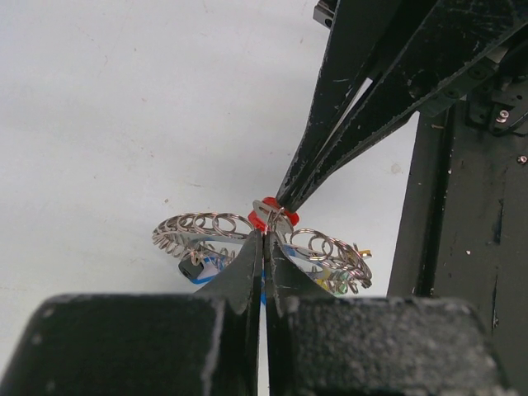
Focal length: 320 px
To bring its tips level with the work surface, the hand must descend 18.5 cm.
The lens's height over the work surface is 33.2 cm.
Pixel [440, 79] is 25.1 cm above the work surface.
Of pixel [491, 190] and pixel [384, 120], pixel [491, 190] is lower.
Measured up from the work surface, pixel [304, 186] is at 20.0 cm.
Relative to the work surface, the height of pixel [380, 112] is 23.5 cm.
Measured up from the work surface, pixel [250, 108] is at 0.0 cm.
